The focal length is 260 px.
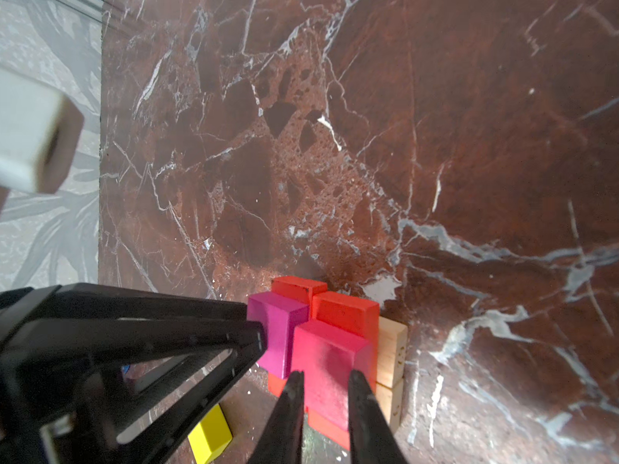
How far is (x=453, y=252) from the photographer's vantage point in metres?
0.114

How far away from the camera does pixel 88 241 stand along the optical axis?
0.549 m

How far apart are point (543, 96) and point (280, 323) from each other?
135mm

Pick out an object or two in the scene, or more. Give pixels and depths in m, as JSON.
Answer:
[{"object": "purple-magenta cube", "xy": [278, 321], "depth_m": 0.121}, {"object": "pink-magenta cube", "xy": [327, 345], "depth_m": 0.102}]

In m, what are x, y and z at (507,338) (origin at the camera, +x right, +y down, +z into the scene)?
(0.080, 0.040, 0.101)

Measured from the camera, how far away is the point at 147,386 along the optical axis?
131 mm

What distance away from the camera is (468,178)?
0.361 feet

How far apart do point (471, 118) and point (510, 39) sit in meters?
0.029

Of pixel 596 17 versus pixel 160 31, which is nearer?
pixel 596 17

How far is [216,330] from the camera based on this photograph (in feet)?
0.365

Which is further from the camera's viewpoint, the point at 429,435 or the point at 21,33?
the point at 21,33

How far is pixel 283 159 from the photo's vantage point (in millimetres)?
184

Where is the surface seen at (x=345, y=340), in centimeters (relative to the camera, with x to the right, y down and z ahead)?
(1.5, 4.0, 10.3)

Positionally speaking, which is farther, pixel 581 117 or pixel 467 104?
pixel 467 104

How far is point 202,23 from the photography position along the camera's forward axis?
0.256 m

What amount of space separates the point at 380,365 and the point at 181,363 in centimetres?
9.9

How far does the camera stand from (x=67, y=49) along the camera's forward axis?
1.665 feet

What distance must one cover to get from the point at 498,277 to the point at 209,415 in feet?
0.781
